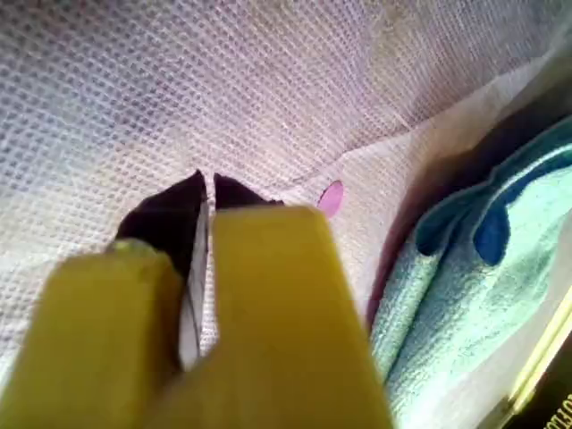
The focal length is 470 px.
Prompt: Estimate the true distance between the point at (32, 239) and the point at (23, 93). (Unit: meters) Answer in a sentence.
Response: I'd say 0.028 m.

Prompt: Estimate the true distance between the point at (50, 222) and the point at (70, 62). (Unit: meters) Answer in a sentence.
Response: I'd say 0.030 m.

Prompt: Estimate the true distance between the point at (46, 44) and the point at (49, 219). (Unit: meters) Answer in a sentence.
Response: I'd say 0.031 m.

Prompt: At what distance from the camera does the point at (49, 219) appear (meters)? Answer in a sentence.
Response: I'd estimate 0.086 m.

